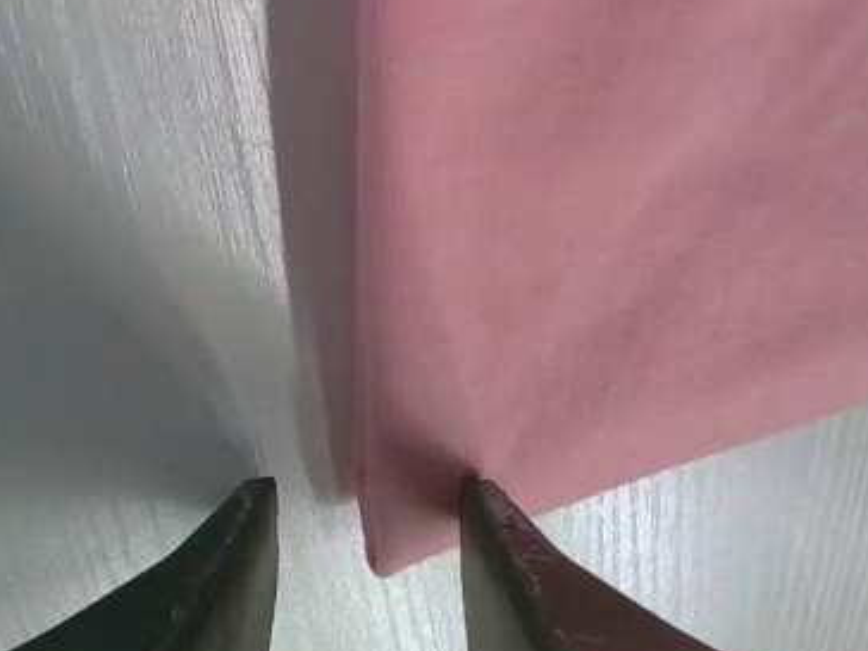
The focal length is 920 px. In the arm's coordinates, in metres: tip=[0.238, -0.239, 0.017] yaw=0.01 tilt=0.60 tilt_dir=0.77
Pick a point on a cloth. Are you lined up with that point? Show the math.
Cloth: pixel (747, 96)
Going straight down, the gripper lands at: (363, 488)
Gap right in the image ≈ 0.068 m
Gap up in the image ≈ 0.056 m
Image right, in the arm's axes = (cos(yaw), sin(yaw)) = (cos(0.01), sin(0.01)) = (1.000, 0.010)
Image up, in the arm's axes = (-sin(yaw), cos(yaw)) = (-0.010, 1.000)
Move = gap right × image right + gap up × image up = 0.068 × (1.000, 0.010) + 0.056 × (-0.010, 1.000) = (0.067, 0.057) m
Target = tip + move = (0.238, -0.239) + (0.067, 0.057) = (0.305, -0.182) m
Distance to move = √(0.067² + 0.057²) = 0.088 m
Lined up (within 0.02 m)? 0.088 ≥ 0.02, so no
